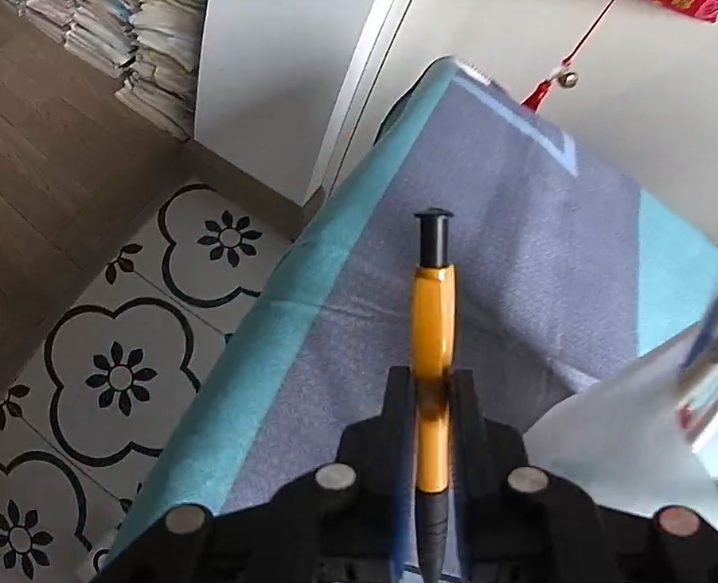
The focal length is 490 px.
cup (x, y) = (628,434)
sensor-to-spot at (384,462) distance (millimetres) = 93
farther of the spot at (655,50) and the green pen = Not found.
